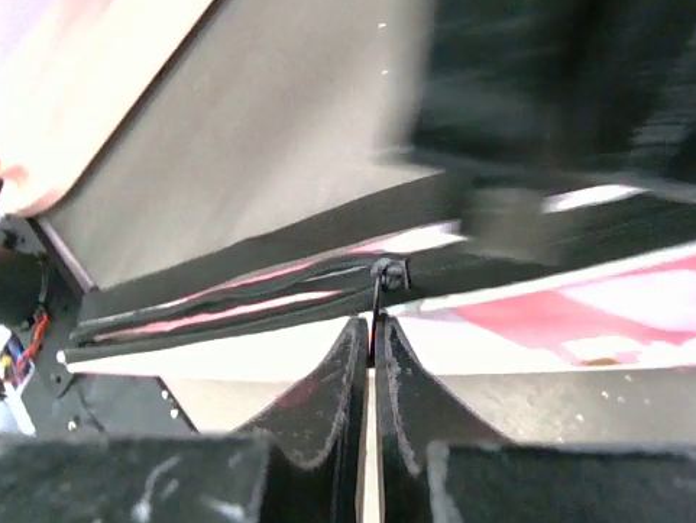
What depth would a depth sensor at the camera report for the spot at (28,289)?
0.474 m
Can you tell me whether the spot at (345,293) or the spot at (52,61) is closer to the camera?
the spot at (345,293)
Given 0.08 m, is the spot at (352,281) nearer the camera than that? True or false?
false
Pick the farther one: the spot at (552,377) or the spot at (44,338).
the spot at (44,338)
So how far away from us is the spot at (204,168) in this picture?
0.426 m
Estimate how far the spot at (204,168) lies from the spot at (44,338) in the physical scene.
0.201 m
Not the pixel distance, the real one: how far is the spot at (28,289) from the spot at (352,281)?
0.414 m
